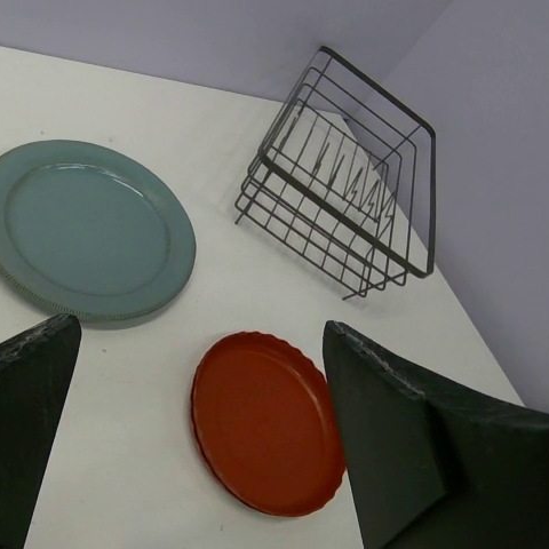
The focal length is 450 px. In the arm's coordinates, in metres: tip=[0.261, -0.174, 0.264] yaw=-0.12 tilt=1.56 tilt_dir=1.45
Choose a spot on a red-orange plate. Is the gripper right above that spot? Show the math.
Red-orange plate: at (267, 421)
Where the gripper would land: (46, 490)
Offset right in the picture: about 0.187 m
Offset up in the picture: about 0.085 m
Picture right, in the arm's axes = (cos(yaw), sin(yaw)) = (cos(-0.12), sin(-0.12)) = (0.993, -0.120)
Picture up, in the arm's axes = (-sin(yaw), cos(yaw)) = (0.120, 0.993)
Move = offset right * picture right + offset up * picture up = 0.187 * (0.993, -0.120) + 0.085 * (0.120, 0.993) = (0.196, 0.062) m
Target = tip + move = (0.261, -0.174) + (0.196, 0.062) = (0.457, -0.112) m
Length of the move = sqrt(0.196^2 + 0.062^2) = 0.206 m
Lined up (within 0.02 m)? 0.206 >= 0.02, so no
